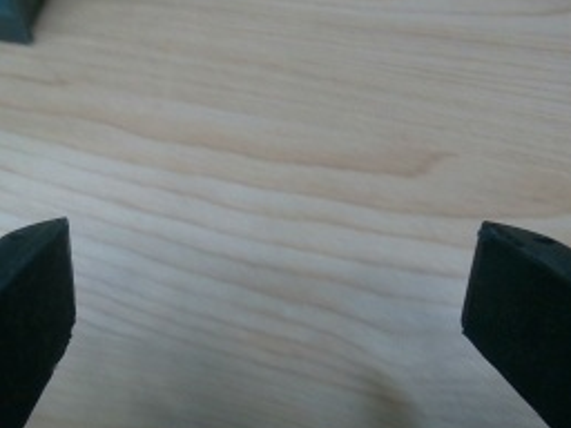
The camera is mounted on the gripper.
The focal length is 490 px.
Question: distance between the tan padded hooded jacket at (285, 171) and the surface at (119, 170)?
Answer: No tan padded hooded jacket in this image.

Question: Estimate the camera's range to the surface at (217, 186).
Answer: 15.1 cm.

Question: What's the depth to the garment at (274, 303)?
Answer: Not in view.

Question: Locate a wooden table with one point.
Answer: (328, 125)

Question: In this picture, how far from the camera is the surface at (449, 281)?
Answer: 14.0 cm.

